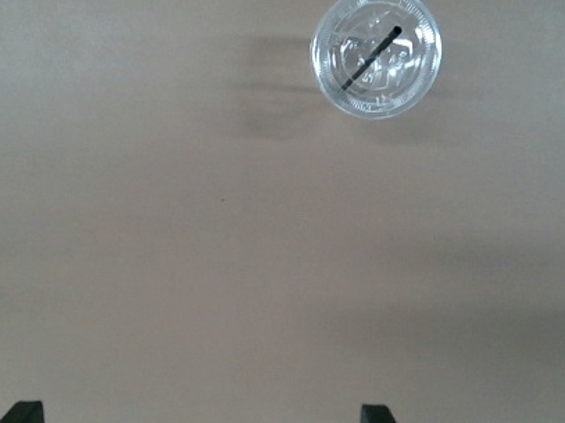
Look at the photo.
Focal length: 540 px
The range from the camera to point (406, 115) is 57.0 centimetres.
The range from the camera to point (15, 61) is 55.2 centimetres.
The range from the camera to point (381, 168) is 58.1 centimetres.
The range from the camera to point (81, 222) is 58.6 centimetres.
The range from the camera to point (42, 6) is 54.2 centimetres.
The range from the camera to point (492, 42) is 55.8 centimetres.
